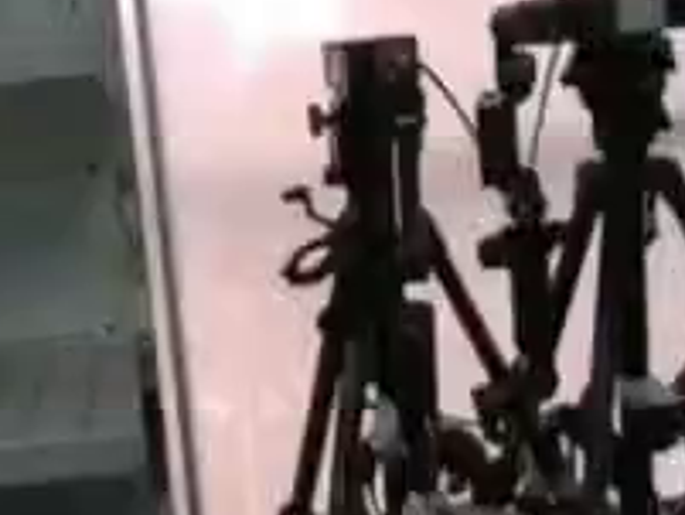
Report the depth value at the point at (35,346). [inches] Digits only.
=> 52.7
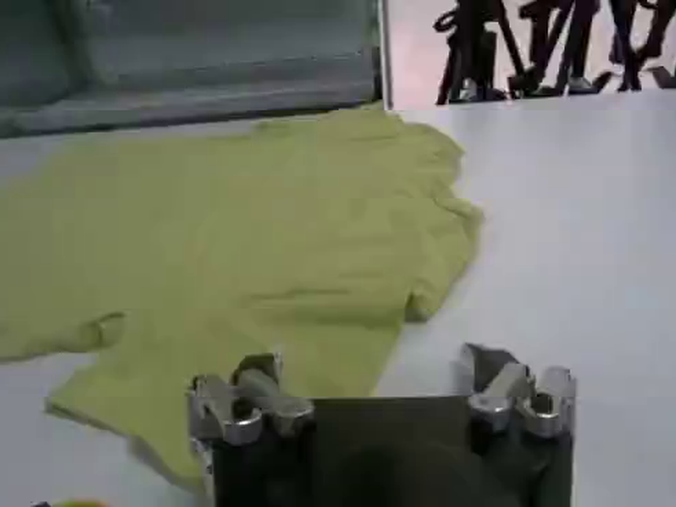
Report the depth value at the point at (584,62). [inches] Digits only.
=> 43.7
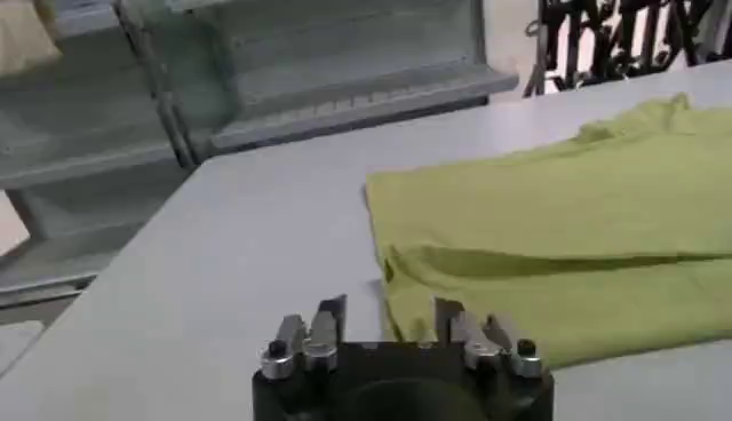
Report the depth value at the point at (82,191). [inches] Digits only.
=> 58.7
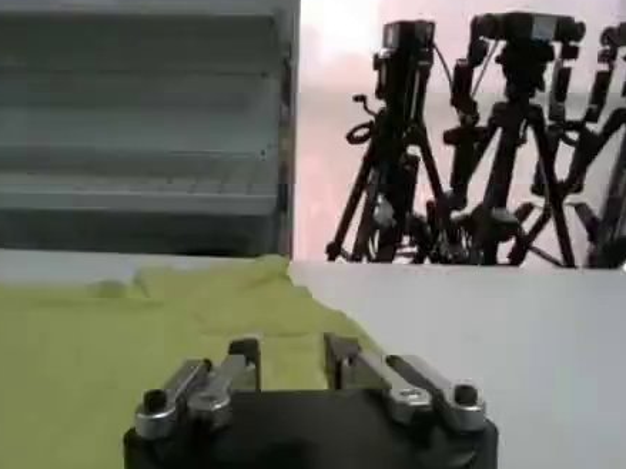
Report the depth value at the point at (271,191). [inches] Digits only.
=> 37.8
